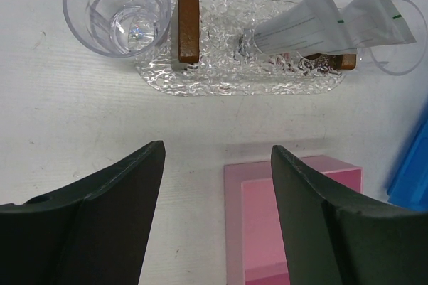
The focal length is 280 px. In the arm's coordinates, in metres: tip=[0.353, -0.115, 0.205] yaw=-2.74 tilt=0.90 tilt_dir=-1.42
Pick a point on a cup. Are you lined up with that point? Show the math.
Cup: pixel (118, 3)
Going straight down, the gripper lands at: (176, 127)
Offset right in the image ≈ -0.065 m
Offset up in the image ≈ 0.133 m
Image right, in the arm's axes = (cos(yaw), sin(yaw)) = (cos(-2.74), sin(-2.74)) = (-0.920, -0.391)
Image up, in the arm's axes = (-sin(yaw), cos(yaw)) = (0.391, -0.920)
Move = offset right × image right + offset up × image up = -0.065 × (-0.920, -0.391) + 0.133 × (0.391, -0.920) = (0.112, -0.097) m
New position = tip + move = (0.353, -0.115) + (0.112, -0.097) = (0.465, -0.212) m
Distance to move = √(0.112² + (-0.097)²) = 0.148 m
Lined up (within 0.02 m)? 0.148 ≥ 0.02, so no
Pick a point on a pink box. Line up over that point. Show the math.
Pink box: pixel (261, 228)
Going straight down, the gripper lands at: (176, 127)
Offset right in the image ≈ 0.111 m
Offset up in the image ≈ -0.135 m
Image right, in the arm's axes = (cos(yaw), sin(yaw)) = (cos(-2.74), sin(-2.74)) = (-0.920, -0.391)
Image up, in the arm's axes = (-sin(yaw), cos(yaw)) = (0.391, -0.920)
Move = offset right × image right + offset up × image up = 0.111 × (-0.920, -0.391) + (-0.135) × (0.391, -0.920) = (-0.155, 0.081) m
New position = tip + move = (0.353, -0.115) + (-0.155, 0.081) = (0.198, -0.034) m
Distance to move = √((-0.155)² + 0.081²) = 0.175 m
Already lined up (within 0.02 m)? 0.175 ≥ 0.02, so no
